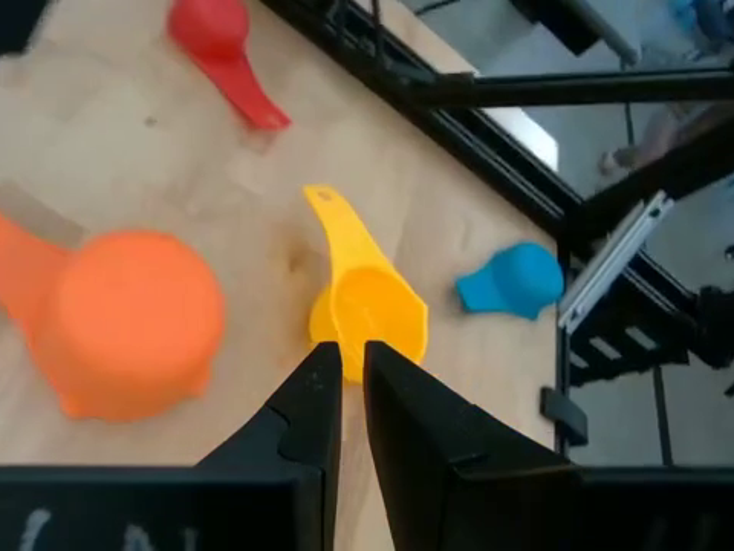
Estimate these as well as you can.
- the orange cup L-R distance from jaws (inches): left by 4
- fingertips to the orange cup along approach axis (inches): 4
